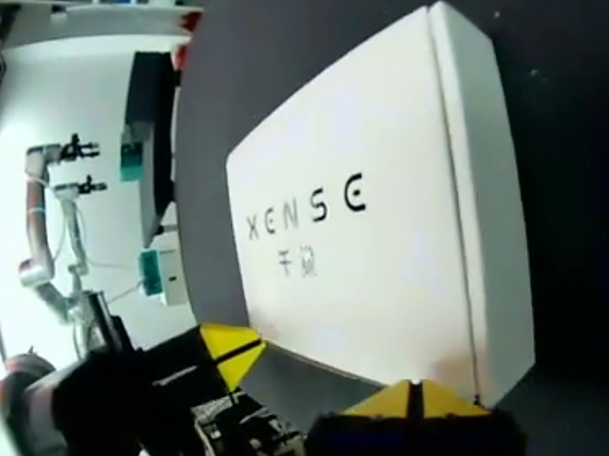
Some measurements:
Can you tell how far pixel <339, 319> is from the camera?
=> 5.8 inches
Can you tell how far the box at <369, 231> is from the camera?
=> 4.9 inches
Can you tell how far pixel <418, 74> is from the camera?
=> 4.0 inches
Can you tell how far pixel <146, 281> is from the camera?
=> 99.9 inches
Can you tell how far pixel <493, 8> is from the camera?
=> 4.4 inches
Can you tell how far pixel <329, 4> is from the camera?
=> 8.5 inches
